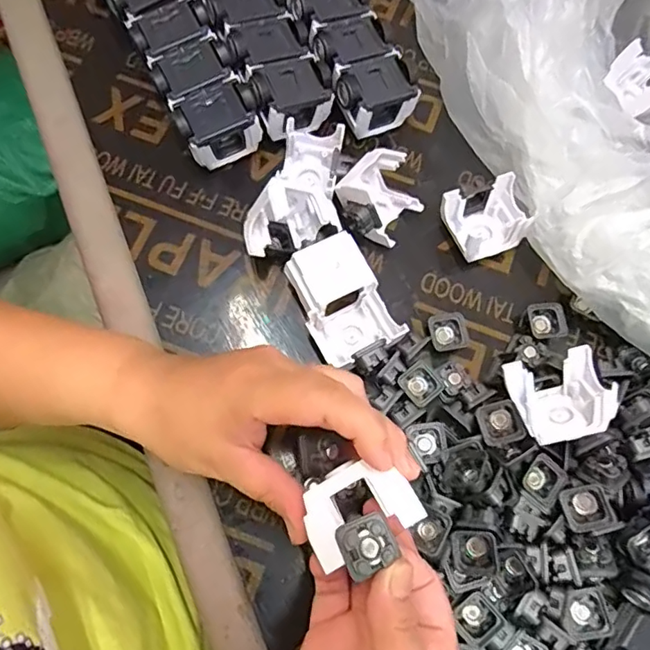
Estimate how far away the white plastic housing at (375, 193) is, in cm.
39.2
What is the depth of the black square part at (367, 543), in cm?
24.6
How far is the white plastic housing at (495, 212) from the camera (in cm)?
40.0
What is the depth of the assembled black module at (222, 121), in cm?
40.5
